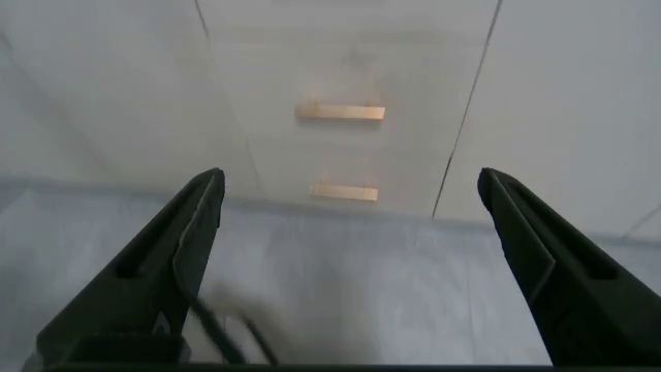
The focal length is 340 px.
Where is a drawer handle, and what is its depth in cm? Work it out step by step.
Pixel: (324, 190)
Edges: (311, 188), (377, 194)
Size in the image = sqrt((377 - 311)**2 + (194 - 188)**2) = 66 px
True size ~ 15.1 cm
Depth = focal length * true size / size in the image = 340 * 15.1 / 66 = 77.8 cm
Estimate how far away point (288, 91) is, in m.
0.562
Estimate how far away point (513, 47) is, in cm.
44.5
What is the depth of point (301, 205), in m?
0.899
